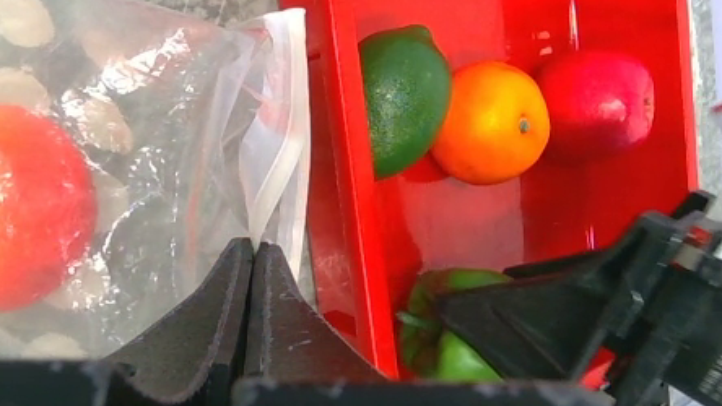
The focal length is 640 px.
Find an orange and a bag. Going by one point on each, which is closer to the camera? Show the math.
Orange: at (493, 135), depth ≈ 36.7 cm
Bag: at (17, 156), depth ≈ 26.2 cm
Depths: 26.2 < 36.7
Answer: bag
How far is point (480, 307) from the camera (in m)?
0.311
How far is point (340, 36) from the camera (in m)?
0.287
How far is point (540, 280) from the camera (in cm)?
28.9
